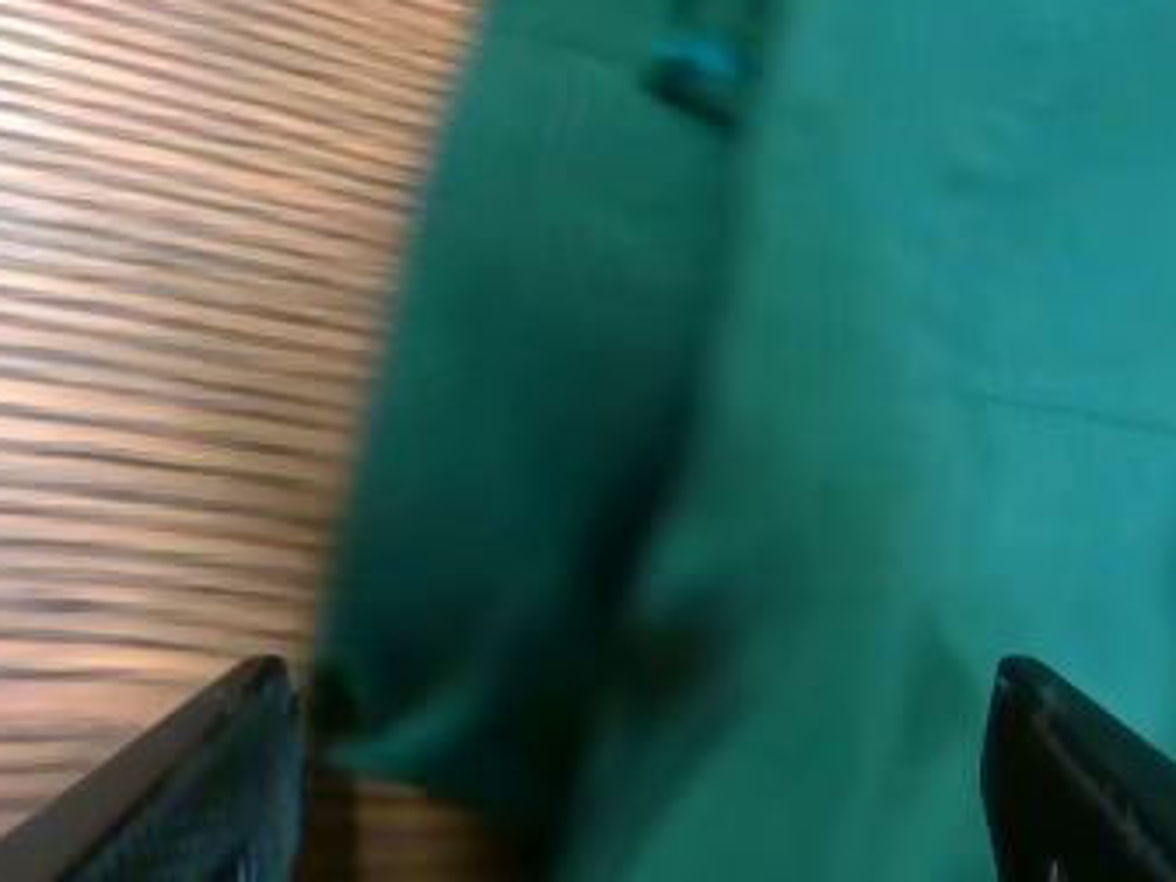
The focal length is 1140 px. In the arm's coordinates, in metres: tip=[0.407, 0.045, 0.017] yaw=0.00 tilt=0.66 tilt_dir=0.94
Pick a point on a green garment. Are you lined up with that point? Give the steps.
Green garment: pixel (1167, 348)
Where the gripper would land if lowered straight down: (526, 637)
Offset right in the image ~ 0.094 m
Offset up in the image ~ 0.034 m
Image right, in the arm's axes = (cos(yaw), sin(yaw)) = (cos(0.00), sin(0.00)) = (1.000, 0.000)
Image up, in the arm's axes = (-sin(yaw), cos(yaw)) = (0.000, 1.000)
Move = offset right * image right + offset up * image up = 0.094 * (1.000, 0.000) + 0.034 * (0.000, 1.000) = (0.094, 0.034) m
Goal = tip + move = (0.407, 0.045) + (0.094, 0.034) = (0.501, 0.079) m
Distance to move = sqrt(0.094**2 + 0.034**2) = 0.100 m
Lined up (within 0.02 m)? 0.100 >= 0.02, so no
